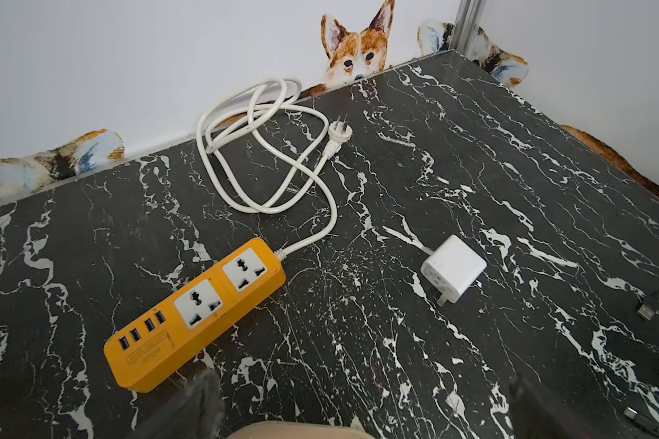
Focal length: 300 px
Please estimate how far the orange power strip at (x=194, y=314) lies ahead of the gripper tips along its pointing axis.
14.8 cm.

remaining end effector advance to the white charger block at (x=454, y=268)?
20.3 cm more.

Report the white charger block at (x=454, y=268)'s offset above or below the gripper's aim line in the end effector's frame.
It's 10.0 cm down.

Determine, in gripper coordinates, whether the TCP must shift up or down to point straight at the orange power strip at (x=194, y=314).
Move down.

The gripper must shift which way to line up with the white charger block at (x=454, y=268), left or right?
I'd say right.

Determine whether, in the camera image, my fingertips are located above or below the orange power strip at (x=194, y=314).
In the camera image, the fingertips are below the orange power strip at (x=194, y=314).

